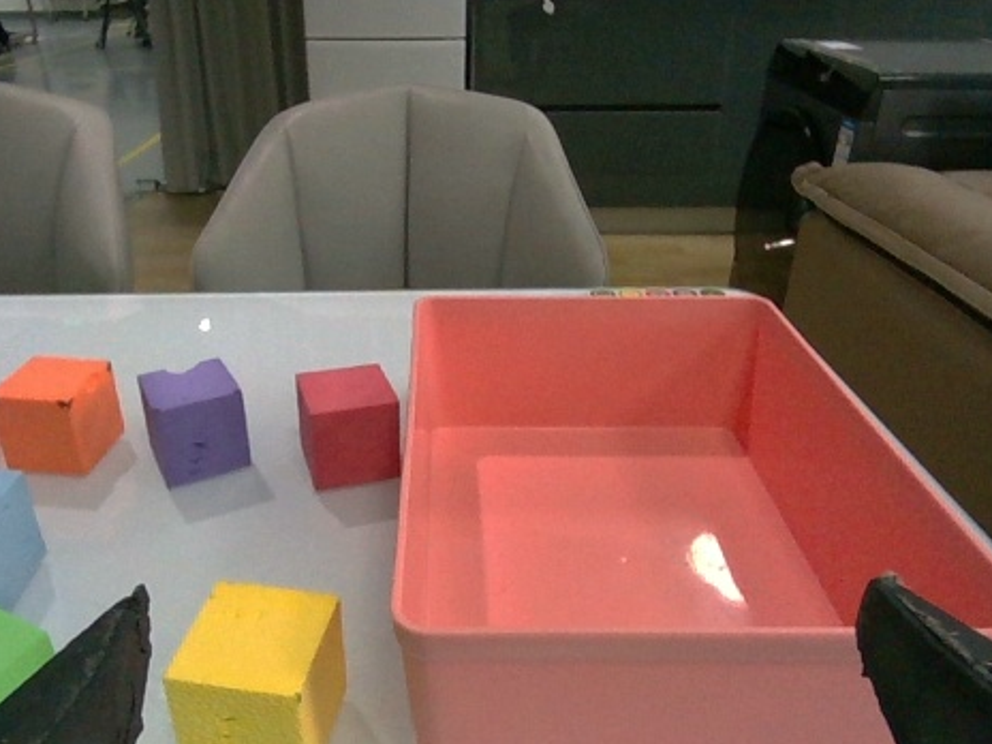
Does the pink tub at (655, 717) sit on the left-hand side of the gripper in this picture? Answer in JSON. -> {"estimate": false}
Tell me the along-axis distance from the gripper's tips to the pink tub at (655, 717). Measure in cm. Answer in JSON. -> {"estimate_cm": 15.7}
